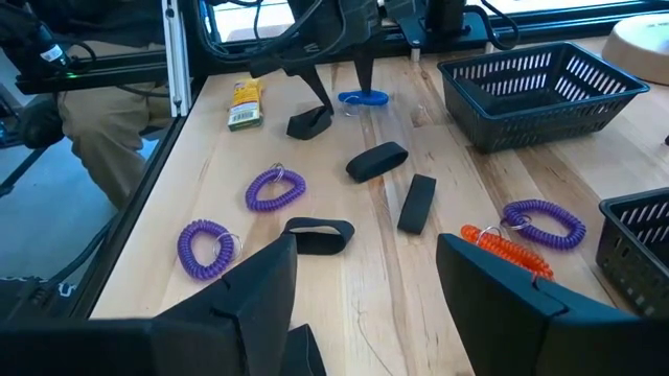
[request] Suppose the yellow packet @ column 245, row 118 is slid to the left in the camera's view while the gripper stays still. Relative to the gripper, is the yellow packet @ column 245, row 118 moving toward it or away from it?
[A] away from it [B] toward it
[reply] [A]
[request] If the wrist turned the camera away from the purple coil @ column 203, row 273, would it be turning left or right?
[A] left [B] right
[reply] [B]
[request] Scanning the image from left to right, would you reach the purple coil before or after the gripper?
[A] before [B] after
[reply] [A]
